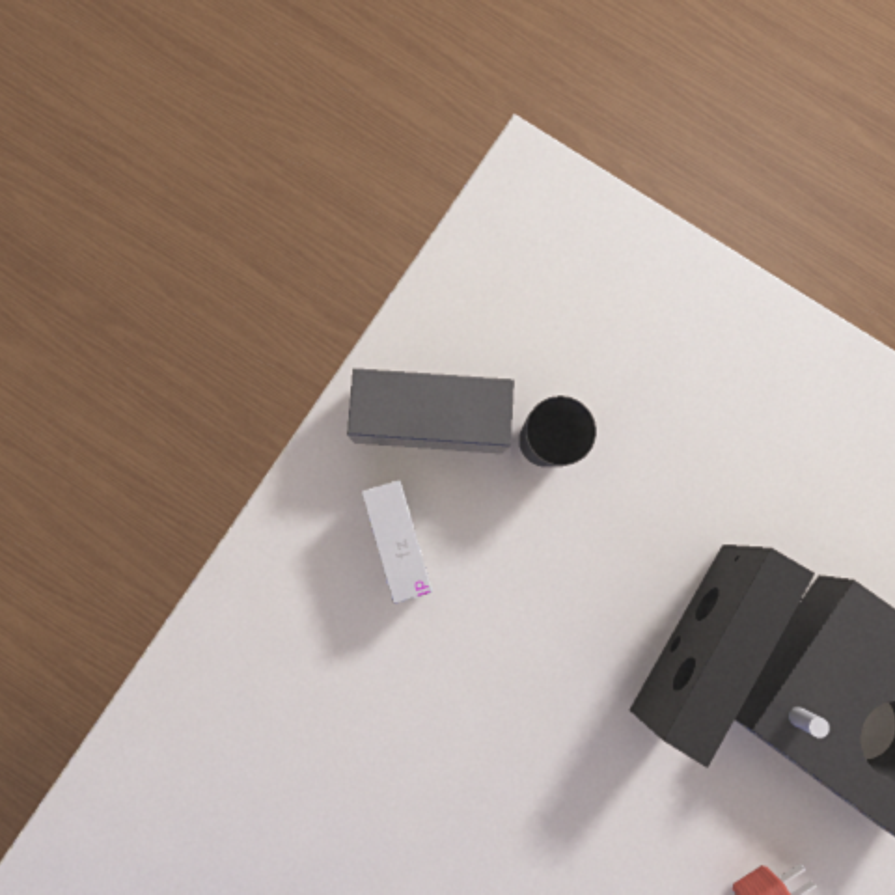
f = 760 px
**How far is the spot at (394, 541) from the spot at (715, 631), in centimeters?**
~21.7 cm

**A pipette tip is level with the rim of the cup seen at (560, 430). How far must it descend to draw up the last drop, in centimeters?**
~6.2 cm

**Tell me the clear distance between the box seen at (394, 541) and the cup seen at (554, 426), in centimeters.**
~9.0 cm

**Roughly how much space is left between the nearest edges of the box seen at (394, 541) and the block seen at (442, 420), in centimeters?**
~2.7 cm

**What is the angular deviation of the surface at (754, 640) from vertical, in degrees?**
~90°

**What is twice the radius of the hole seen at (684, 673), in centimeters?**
~2.5 cm

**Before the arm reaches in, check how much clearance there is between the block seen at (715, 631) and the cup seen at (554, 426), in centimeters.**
~12.7 cm

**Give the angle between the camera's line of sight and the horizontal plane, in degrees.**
~84°

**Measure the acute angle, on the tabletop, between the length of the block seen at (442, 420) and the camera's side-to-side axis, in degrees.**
~4°

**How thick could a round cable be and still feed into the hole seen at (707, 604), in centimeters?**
~2.6 cm

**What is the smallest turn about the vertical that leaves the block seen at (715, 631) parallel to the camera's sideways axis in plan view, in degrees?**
~59°

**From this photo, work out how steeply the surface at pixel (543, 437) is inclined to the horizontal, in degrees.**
~0°

